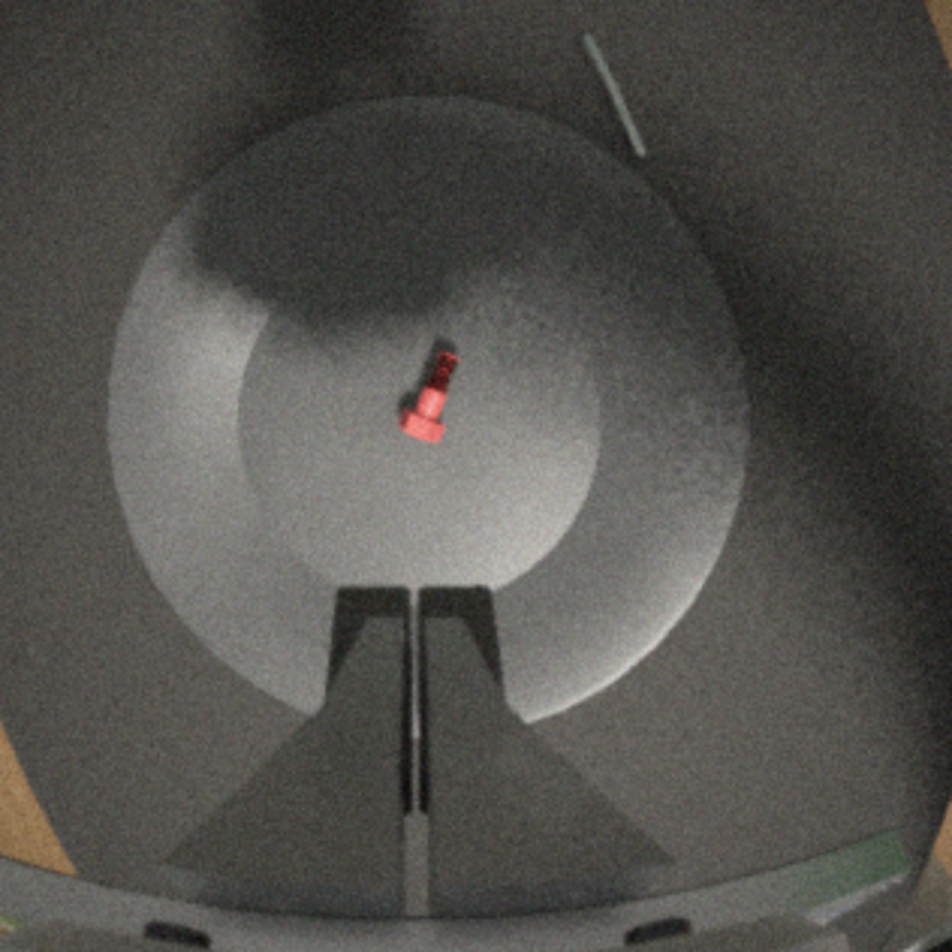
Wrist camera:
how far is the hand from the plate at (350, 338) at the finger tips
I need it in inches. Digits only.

5.2

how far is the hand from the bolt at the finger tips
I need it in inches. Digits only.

4.4

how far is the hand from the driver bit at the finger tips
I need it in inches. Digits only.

7.2

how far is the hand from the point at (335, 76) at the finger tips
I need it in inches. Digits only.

7.6

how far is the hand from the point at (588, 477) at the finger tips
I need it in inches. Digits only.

5.0

